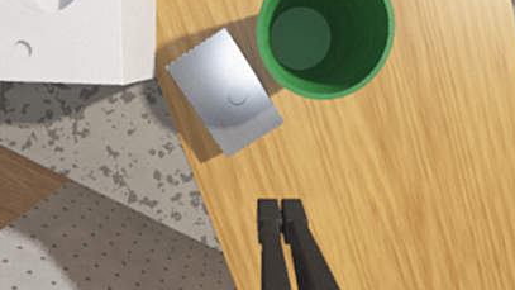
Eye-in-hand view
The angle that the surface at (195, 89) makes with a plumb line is 90°.
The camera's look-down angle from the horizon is 76°.
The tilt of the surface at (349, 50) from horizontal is 82°.
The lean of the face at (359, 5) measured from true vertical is 8°.
